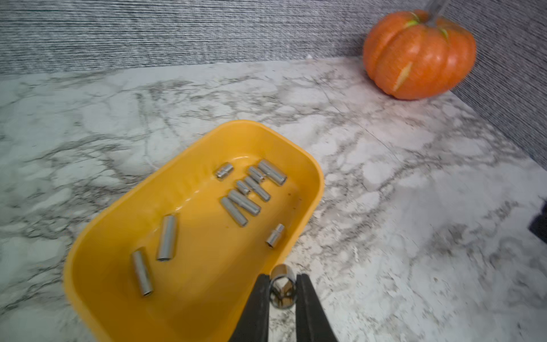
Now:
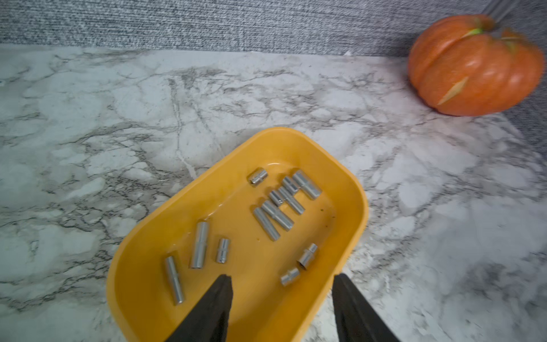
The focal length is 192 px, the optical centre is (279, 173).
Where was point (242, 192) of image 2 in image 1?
[209, 187]
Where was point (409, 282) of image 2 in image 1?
[377, 250]
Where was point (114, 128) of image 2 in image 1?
[81, 142]
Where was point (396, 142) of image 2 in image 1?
[357, 128]
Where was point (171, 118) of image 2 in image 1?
[139, 127]
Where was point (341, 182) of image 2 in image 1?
[300, 163]
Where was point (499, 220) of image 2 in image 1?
[459, 186]
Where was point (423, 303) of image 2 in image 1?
[392, 268]
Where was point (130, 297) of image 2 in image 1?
[90, 286]
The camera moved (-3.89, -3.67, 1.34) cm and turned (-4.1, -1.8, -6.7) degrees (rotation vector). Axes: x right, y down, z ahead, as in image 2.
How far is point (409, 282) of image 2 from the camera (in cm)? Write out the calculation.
Same point in image 1: (377, 250)
Lens distortion: small, but non-square pixels can throw off triangulation
Depth ≈ 24.4 cm
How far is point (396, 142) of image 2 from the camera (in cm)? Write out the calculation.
Same point in image 1: (357, 128)
Lens distortion: small
Without the rotation = (357, 128) rotated by (4.1, 1.8, 6.7) degrees = (371, 123)
Parallax in x = 371 - 396 = -25 px
Pixels from centre = 371 - 279 = 92 px
Depth = (focal length * move right - pixels from centre * move ahead) / parallax = (192 * (-3.89) - 92 * 1.34) / (-25) = (-746.88 - 123.28) / (-25) = -870.16 / (-25) = 34.8 cm
